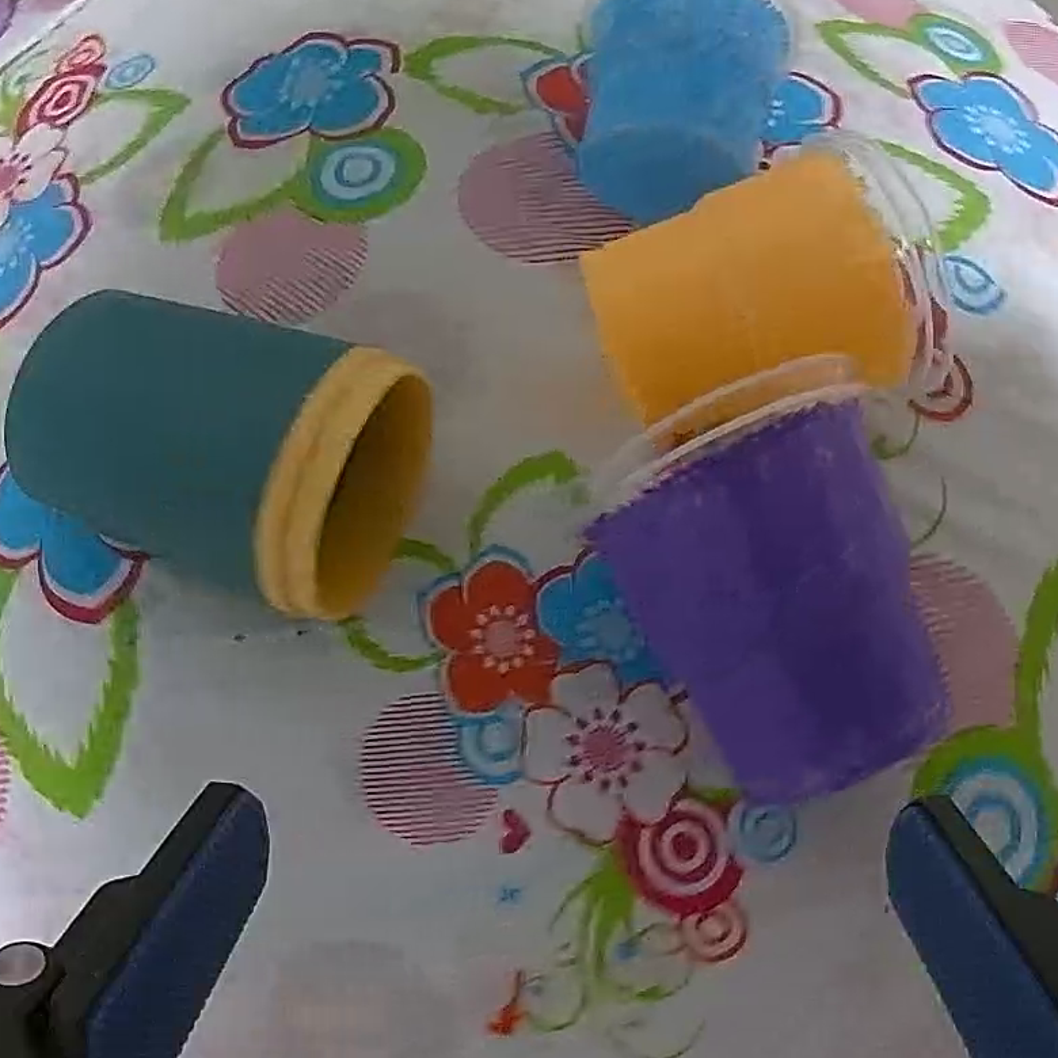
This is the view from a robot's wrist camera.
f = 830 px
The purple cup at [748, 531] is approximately 59 mm in width.
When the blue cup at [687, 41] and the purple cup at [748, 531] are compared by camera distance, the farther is the blue cup.
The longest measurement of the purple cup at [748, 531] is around 84 mm.
